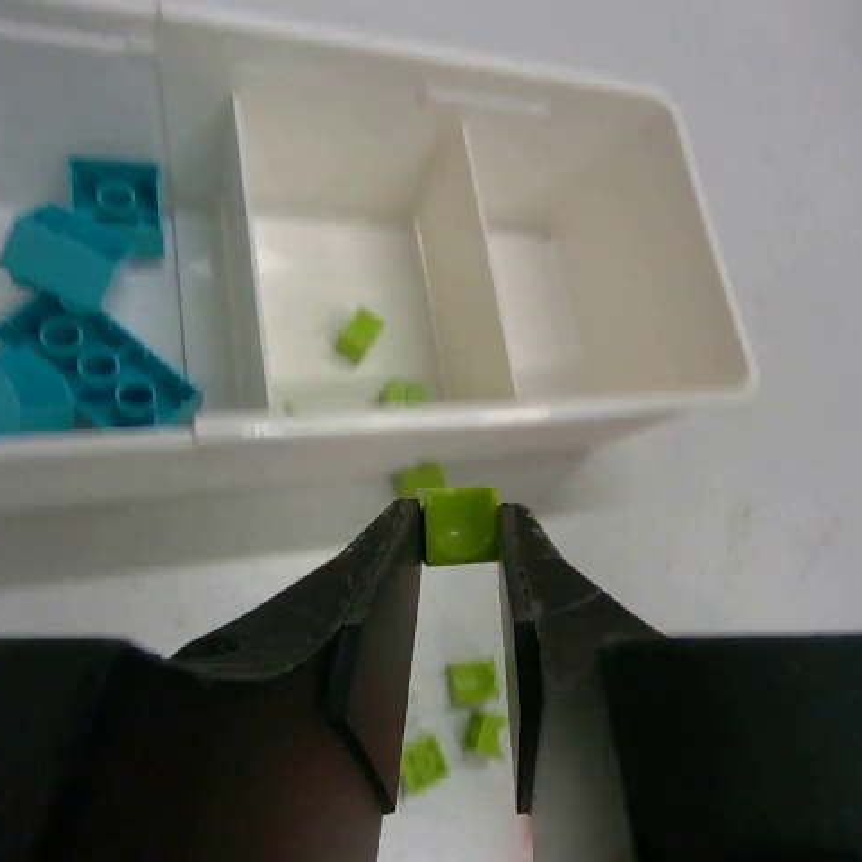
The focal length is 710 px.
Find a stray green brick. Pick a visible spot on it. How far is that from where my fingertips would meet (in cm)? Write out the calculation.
Where the fingertips would meet: pixel (470, 517), depth ≈ 14.9 cm
Stray green brick: pixel (363, 327), depth ≈ 29.0 cm
Forward = object depth − fingertip depth = 29.0 − 14.9 = 14.1 cm
Right of the fingertips ≈ -5.0 cm
Down from the fingertips ≈ -6.3 cm
Straight-line distance = √(forward² + right² + down²) = √(14.1² + (-5.0)² + (-6.3)²) = 16.2 cm
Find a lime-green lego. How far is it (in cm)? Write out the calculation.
Pixel: (460, 516)
Edges: (461, 489), (461, 562)
Size in the image = 562 − 489 = 73 px
True size ≈ 1.6 cm
Distance from the camera = focal length × true size / size in the image = 710 × 1.6 / 73 = 15.6 cm
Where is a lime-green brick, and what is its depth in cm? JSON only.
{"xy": [483, 731], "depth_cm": 26.8}
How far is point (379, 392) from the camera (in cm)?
30.1
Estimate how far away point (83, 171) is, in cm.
26.1
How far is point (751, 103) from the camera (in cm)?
47.3
